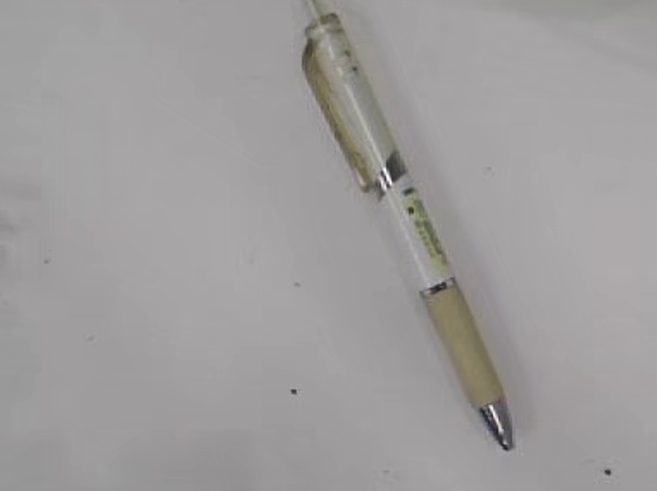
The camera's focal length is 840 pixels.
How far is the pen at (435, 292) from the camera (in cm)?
24.7
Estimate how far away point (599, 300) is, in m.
0.262
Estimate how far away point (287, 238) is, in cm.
25.9
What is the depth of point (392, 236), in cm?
25.8
